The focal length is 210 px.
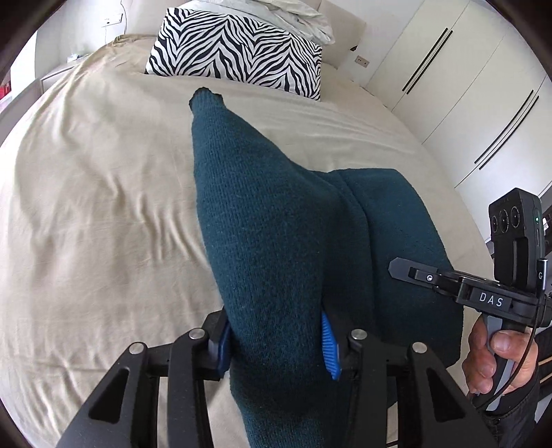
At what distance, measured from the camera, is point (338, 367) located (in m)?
0.06

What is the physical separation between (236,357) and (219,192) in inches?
3.13

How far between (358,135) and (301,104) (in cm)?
16.9

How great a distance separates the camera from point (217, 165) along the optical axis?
109mm

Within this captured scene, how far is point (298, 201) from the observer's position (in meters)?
0.11

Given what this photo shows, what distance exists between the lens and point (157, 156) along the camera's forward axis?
0.22m

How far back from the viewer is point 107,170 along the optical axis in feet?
0.61

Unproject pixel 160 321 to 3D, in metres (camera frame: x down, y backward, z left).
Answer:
(0.067, -0.145, 0.094)

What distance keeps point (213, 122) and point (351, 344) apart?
15.1 centimetres

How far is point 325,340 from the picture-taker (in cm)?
8.2

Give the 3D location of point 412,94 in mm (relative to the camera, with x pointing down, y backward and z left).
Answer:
(-1273, -1245, -1202)

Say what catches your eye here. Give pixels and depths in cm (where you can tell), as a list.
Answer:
- bed (86,179)
- zebra-striped pillow (238,51)
- dark teal knitted garment (276,241): 9.6 cm

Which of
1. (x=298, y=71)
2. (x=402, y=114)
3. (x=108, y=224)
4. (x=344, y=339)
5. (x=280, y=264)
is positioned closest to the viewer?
(x=344, y=339)

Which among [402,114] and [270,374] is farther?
[402,114]

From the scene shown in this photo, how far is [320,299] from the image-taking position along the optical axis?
98mm

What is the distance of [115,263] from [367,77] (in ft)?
7.95

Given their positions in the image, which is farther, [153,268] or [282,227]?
[153,268]

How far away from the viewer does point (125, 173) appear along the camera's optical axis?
196 millimetres
